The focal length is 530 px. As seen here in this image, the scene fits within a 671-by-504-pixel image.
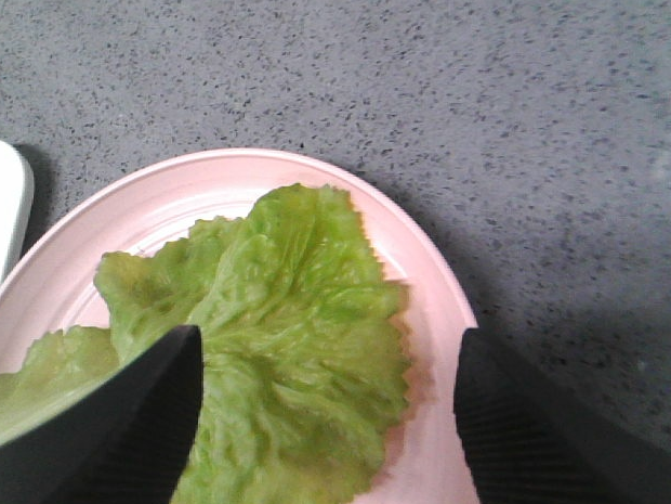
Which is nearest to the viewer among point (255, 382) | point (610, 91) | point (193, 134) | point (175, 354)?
point (175, 354)

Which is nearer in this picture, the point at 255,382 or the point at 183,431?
the point at 183,431

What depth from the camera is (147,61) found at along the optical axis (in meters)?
0.283

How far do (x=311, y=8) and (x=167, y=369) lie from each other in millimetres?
225

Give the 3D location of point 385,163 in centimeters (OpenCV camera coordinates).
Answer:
(2.1, -3.7, 22.1)

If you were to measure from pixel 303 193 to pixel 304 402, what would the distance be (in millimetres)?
75

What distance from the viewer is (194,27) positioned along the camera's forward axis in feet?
0.931

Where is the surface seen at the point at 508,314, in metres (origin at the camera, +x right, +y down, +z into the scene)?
(0.061, 0.022, 0.191)

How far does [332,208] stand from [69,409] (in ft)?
0.427

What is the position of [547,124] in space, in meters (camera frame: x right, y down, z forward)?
(0.084, -0.051, 0.213)

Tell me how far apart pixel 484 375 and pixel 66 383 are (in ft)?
0.544

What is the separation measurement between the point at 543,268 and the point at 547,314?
0.055 feet

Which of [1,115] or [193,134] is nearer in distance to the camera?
[193,134]

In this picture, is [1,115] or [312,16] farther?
[1,115]

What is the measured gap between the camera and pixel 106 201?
0.221 m

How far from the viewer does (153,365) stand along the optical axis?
9.6 cm

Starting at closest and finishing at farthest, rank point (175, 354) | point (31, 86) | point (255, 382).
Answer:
point (175, 354) → point (255, 382) → point (31, 86)

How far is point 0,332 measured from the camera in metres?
0.215

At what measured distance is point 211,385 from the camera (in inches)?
7.26

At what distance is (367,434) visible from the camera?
0.595 feet

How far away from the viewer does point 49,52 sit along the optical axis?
30.6 centimetres

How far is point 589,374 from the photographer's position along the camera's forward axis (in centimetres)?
17.9
